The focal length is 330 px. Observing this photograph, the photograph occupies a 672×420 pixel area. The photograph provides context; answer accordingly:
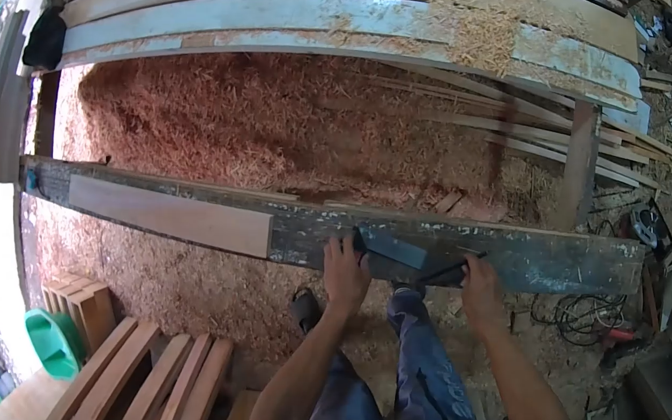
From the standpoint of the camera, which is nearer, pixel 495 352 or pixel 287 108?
pixel 495 352

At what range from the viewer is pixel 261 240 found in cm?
64.0

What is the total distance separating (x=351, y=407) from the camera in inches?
23.52

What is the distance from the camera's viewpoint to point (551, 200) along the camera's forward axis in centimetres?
105.2

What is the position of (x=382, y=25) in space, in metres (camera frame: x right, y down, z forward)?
(0.083, -0.374, 0.590)

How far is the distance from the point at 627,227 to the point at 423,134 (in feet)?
3.243

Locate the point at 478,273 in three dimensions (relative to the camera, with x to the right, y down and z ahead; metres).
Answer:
(0.234, 0.110, 0.509)

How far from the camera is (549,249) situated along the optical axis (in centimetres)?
58.8

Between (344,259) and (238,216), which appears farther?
(238,216)

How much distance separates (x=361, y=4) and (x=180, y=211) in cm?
58.8

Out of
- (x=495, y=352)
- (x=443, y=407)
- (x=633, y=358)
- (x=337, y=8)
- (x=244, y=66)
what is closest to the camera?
(x=495, y=352)

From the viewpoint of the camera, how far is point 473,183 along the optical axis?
0.991 meters

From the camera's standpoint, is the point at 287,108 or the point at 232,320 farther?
the point at 232,320

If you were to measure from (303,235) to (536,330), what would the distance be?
1.108m

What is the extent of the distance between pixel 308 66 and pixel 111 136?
92.9 cm

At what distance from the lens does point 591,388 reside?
3.557 ft

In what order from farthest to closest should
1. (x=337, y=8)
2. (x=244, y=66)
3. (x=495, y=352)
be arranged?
(x=244, y=66) > (x=337, y=8) > (x=495, y=352)

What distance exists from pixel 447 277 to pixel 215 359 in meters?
1.052

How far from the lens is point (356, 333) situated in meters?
1.211

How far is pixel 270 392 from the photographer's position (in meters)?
0.355

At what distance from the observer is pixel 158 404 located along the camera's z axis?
98.7 centimetres

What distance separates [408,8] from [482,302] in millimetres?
584

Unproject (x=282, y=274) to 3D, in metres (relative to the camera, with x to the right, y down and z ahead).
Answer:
(-0.220, 0.257, 1.308)
